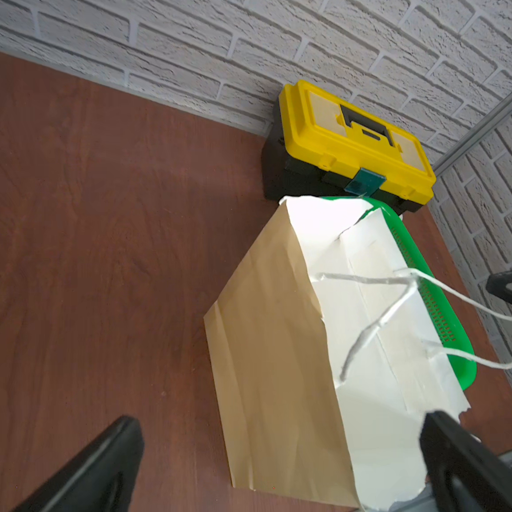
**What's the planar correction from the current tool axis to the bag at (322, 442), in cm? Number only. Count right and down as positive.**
(2.6, 12.3)

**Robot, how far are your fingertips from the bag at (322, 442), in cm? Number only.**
14.4

